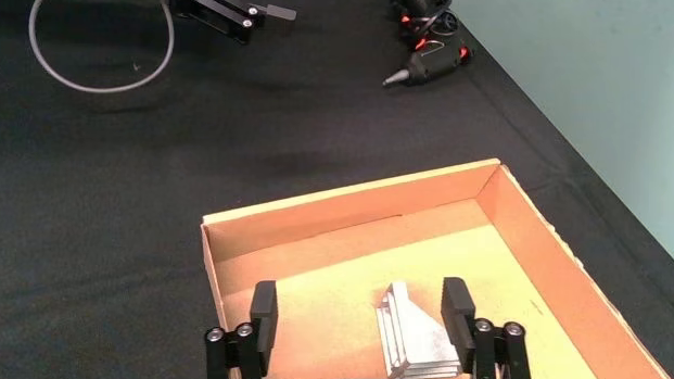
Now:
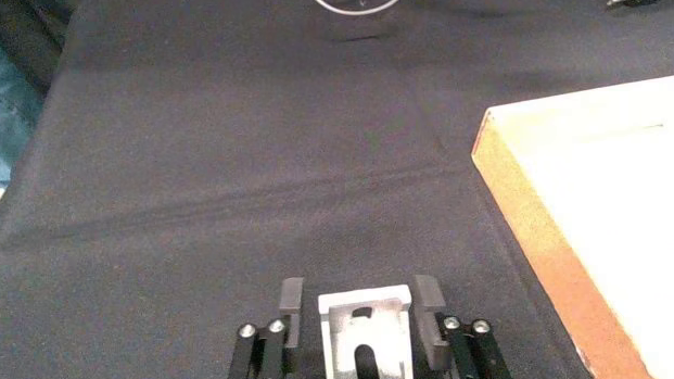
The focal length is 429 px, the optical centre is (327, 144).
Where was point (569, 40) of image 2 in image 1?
[340, 119]
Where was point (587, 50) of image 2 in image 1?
[355, 131]
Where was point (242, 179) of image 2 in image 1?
out of view
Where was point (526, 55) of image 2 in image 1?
[295, 136]
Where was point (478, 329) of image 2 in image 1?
on the gripper
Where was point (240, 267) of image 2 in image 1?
out of view
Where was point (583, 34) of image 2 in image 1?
[356, 113]
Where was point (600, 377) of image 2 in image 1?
out of view
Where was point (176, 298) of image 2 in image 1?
out of view
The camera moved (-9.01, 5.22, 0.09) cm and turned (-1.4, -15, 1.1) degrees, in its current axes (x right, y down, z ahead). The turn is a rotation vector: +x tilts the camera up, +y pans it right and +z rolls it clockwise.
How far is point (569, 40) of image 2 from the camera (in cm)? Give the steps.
In image 1: (340, 119)
Lens distortion: small
Without the rotation = (340, 119) rotated by (1.4, 15, -1.1) degrees = (456, 106)
Disparity in x = 456 - 569 = -113 px
Pixels from centre = 456 - 327 = 129 px
Depth = (focal length * move right - pixels from centre * move ahead) / disparity = (429 * (-9.01) - 129 * 0.09) / (-113) = (-3865.29 - 11.61) / (-113) = -3876.9 / (-113) = 34.3 cm
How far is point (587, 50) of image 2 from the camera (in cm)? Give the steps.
In image 1: (355, 131)
Lens distortion: small
Without the rotation = (355, 131) rotated by (1.4, 15, -1.1) degrees = (472, 118)
Disparity in x = 472 - 587 = -115 px
Pixels from centre = 472 - 327 = 145 px
Depth = (focal length * move right - pixels from centre * move ahead) / disparity = (429 * (-9.01) - 145 * 0.09) / (-115) = (-3865.29 - 13.05) / (-115) = -3878.34 / (-115) = 33.7 cm
